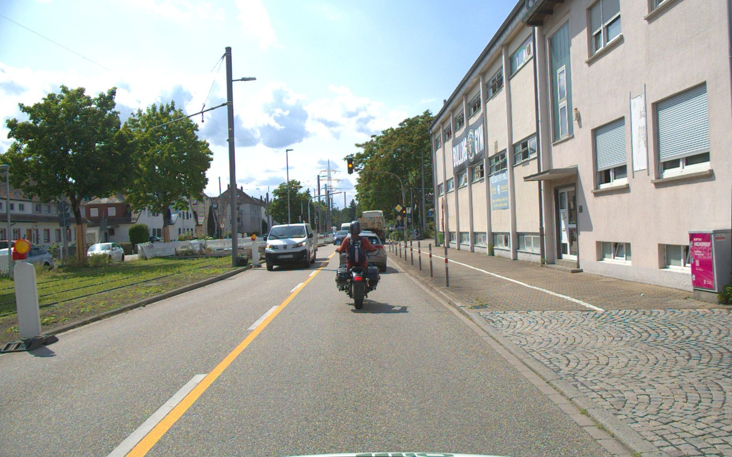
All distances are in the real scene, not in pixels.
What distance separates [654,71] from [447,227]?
93.9 feet

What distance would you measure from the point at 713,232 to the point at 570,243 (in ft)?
27.1

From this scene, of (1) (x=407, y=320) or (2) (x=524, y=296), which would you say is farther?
(2) (x=524, y=296)

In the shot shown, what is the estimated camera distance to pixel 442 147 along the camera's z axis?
40861 millimetres

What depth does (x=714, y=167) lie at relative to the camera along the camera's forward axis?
10470mm

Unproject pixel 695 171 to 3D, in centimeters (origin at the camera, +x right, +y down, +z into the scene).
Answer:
(585, -92, 1114)

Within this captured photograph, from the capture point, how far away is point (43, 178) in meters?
32.6

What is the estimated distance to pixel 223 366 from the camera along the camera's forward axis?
688 cm

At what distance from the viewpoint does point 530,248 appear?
72.7 feet

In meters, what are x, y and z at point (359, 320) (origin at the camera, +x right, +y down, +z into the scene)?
(-0.21, 1.54, 10.39)

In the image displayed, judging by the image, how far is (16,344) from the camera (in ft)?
29.6

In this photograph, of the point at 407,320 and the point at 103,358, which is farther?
the point at 407,320

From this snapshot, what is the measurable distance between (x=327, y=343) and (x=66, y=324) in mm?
6045

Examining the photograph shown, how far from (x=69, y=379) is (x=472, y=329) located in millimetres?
5472

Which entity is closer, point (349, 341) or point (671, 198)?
point (349, 341)

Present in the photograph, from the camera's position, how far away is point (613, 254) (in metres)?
15.2

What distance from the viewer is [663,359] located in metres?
6.59

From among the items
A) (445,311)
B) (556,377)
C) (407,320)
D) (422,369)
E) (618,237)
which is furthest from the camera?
(618,237)

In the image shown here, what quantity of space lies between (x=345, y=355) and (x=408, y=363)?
2.95ft

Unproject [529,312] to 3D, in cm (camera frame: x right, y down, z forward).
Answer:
(260, 139, 1019)

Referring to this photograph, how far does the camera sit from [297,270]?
26.0 metres

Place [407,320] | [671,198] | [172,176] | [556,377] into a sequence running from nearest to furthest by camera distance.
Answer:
[556,377] → [407,320] → [671,198] → [172,176]

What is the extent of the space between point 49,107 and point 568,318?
98.4 feet
